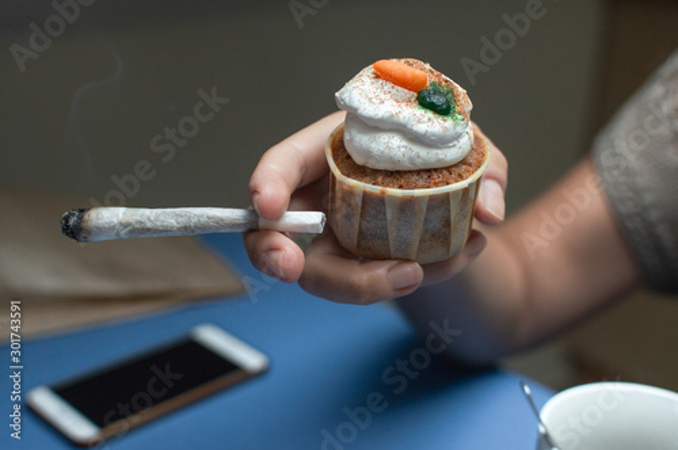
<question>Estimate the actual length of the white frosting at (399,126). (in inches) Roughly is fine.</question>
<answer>2 inches.</answer>
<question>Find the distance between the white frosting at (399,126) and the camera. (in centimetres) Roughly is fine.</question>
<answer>36 centimetres.</answer>
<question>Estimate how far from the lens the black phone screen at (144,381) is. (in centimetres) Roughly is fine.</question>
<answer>46 centimetres.</answer>
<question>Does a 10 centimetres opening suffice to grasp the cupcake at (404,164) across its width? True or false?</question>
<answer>True.</answer>
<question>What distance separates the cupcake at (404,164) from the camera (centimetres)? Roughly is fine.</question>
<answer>37 centimetres.</answer>
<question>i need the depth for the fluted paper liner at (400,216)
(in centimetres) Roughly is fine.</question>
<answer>37 centimetres.</answer>
